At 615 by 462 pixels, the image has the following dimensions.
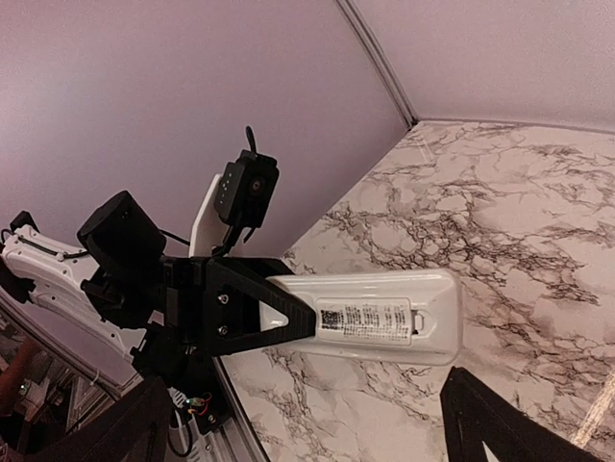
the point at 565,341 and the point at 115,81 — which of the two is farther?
the point at 115,81

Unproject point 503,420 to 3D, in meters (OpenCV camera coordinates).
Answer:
(0.049, 0.046, 0.061)

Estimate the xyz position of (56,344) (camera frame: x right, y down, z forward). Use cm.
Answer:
(-54.1, 25.5, 56.5)

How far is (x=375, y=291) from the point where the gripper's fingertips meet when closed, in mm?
79

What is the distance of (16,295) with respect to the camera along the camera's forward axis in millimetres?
361

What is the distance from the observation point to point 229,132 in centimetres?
65.4

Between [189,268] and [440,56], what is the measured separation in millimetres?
675

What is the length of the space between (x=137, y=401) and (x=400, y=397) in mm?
330

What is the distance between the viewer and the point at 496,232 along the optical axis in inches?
16.09

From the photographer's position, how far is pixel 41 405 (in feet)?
2.763

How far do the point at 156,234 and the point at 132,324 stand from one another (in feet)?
0.380

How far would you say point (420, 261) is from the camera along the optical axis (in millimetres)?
459

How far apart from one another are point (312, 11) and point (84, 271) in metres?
0.711

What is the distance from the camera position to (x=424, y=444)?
27.1 centimetres

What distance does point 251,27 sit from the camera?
0.614 meters

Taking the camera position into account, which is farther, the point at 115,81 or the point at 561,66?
the point at 115,81

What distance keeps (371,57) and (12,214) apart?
894mm

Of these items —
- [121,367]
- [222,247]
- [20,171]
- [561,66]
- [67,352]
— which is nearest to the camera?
[222,247]

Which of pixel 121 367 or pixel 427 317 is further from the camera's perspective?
pixel 121 367

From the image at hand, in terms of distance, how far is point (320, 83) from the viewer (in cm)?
71.7

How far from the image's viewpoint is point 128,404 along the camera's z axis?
70mm

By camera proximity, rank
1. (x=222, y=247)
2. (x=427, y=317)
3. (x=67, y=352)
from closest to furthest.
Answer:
(x=427, y=317)
(x=222, y=247)
(x=67, y=352)

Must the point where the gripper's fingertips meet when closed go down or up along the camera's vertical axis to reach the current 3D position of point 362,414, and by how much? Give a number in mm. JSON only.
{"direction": "down", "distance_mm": 162}

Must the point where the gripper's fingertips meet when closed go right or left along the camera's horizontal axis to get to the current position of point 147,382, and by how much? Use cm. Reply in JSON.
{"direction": "left", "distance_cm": 4.7}

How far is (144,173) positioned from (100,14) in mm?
346

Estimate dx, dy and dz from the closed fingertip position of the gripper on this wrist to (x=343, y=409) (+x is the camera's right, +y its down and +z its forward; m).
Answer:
(0.049, 0.165, 0.261)

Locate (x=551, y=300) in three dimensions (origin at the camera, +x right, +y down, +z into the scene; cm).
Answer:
(28.1, 8.0, 29.1)
